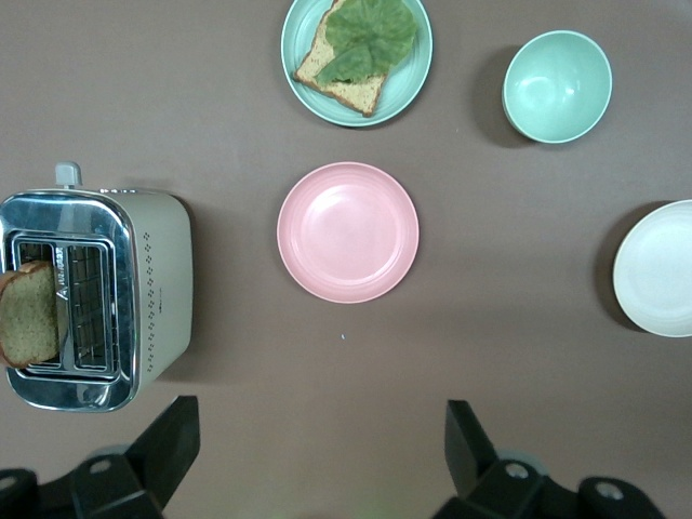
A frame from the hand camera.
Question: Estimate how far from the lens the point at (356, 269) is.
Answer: 617 mm

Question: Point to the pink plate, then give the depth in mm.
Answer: (348, 230), 608 mm

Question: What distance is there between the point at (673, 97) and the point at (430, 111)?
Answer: 330 mm

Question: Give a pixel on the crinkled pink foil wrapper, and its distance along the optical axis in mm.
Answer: I can't see the crinkled pink foil wrapper here.

